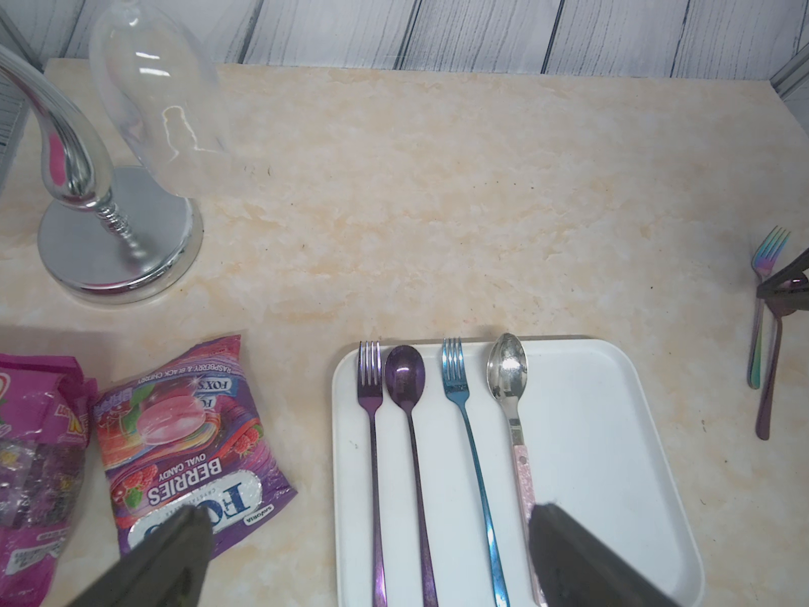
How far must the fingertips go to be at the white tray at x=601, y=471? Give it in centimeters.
31.8 centimeters
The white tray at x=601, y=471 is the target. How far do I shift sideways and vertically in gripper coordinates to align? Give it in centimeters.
right 22.2 centimeters, down 16.6 centimeters
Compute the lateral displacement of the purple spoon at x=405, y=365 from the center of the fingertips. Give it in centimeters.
right 4.5 centimeters
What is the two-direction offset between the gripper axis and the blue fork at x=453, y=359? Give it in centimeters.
right 9.2 centimeters, down 9.0 centimeters
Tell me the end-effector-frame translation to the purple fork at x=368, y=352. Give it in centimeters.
right 1.2 centimeters, down 8.1 centimeters, forward 20.7 centimeters
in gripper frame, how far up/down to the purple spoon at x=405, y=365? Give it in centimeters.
down 8.6 centimeters
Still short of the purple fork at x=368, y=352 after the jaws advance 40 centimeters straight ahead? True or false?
false
